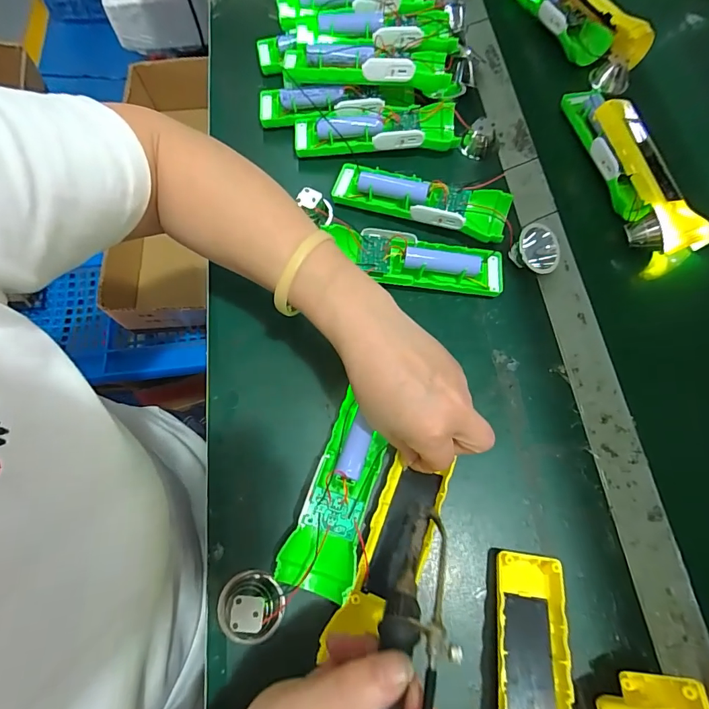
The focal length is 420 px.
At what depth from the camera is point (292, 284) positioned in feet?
0.863

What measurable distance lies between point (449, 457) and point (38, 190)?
0.266m

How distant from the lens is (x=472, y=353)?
361 mm

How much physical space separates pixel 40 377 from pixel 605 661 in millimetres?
378

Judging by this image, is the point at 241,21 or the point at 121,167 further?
the point at 241,21

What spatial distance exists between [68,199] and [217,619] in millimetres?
276

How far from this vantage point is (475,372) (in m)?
0.356

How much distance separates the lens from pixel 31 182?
201 mm

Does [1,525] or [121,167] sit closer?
[1,525]

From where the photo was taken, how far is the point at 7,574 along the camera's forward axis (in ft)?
0.552

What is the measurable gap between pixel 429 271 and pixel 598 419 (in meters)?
0.184

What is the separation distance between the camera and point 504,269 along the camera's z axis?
389 mm

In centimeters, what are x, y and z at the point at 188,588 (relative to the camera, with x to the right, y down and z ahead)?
(-12.3, 17.2, 31.1)

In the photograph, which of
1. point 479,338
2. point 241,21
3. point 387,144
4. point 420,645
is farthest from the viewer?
point 241,21

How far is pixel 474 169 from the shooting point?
1.473 ft

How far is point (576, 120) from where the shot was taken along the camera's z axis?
45.3 cm

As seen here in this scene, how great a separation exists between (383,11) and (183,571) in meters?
0.549

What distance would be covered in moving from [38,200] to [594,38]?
23.69 inches

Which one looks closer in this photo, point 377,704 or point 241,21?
point 377,704

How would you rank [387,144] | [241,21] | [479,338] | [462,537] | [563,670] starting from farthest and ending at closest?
[241,21] → [387,144] → [479,338] → [462,537] → [563,670]

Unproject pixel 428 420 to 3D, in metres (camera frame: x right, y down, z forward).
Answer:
(0.044, 0.039, 0.251)

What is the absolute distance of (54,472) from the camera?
0.614 feet

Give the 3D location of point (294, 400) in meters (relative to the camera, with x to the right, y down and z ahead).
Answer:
(-0.049, 0.038, 0.344)
